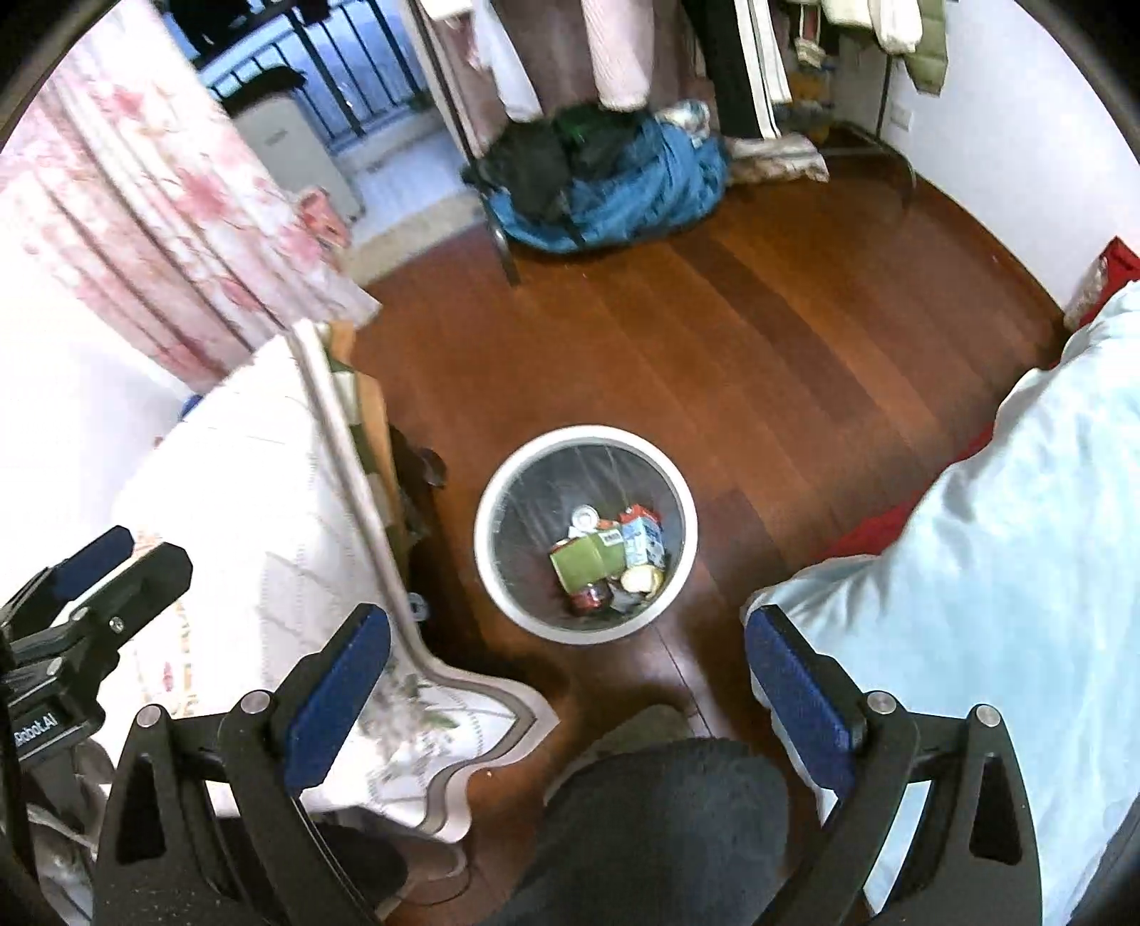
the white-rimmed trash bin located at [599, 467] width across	250 millimetres
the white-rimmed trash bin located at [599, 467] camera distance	573 millimetres
